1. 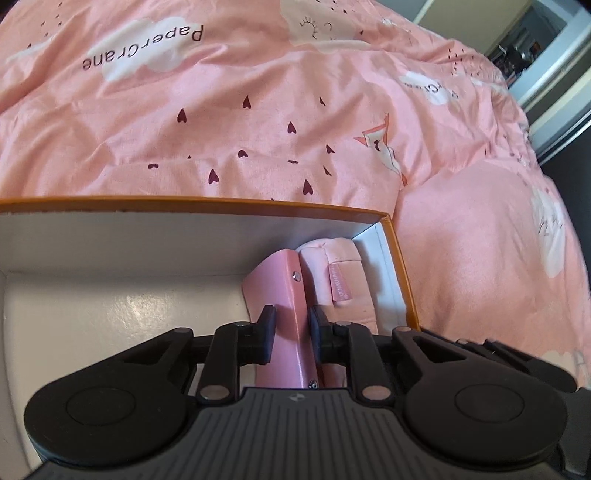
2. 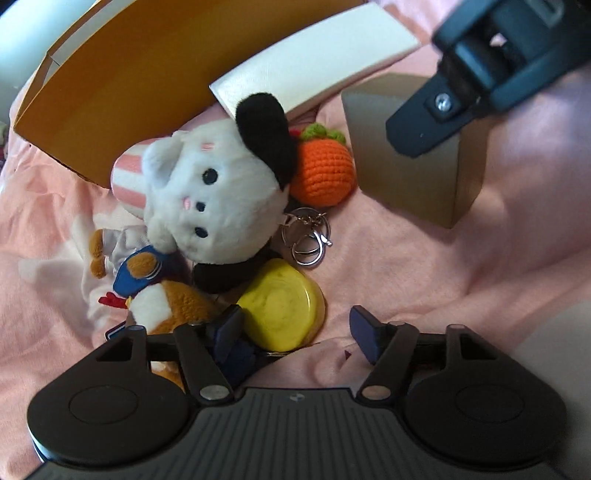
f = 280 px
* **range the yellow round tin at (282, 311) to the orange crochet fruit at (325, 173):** 7.4cm
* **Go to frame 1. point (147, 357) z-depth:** 7.7cm
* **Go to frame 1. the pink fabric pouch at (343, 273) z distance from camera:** 15.1cm
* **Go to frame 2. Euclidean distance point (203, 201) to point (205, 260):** 3.2cm
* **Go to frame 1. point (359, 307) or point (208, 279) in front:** point (359, 307)
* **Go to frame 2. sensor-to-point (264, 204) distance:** 13.1cm
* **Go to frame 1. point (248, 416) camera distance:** 5.4cm
